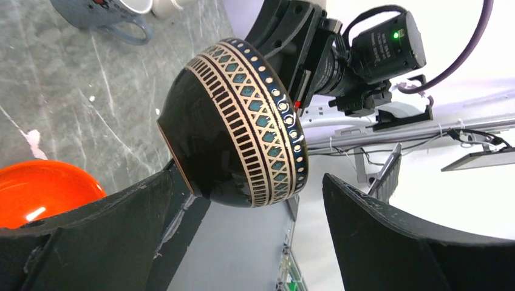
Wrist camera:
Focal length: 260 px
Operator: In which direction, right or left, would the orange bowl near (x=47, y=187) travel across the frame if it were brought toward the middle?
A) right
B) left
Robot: A
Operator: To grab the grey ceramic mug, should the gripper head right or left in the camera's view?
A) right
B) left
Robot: B
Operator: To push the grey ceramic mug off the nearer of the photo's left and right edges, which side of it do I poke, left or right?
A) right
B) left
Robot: A
